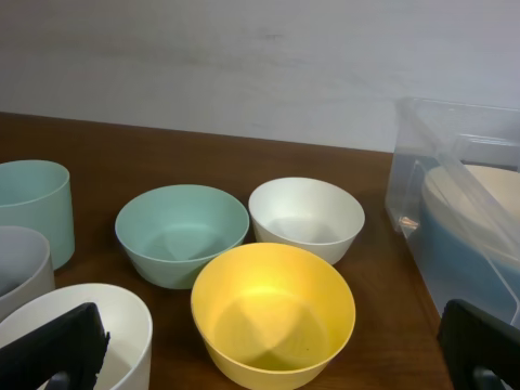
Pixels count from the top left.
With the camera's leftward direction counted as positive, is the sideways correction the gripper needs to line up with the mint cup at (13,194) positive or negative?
positive
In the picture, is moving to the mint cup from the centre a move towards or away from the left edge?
towards
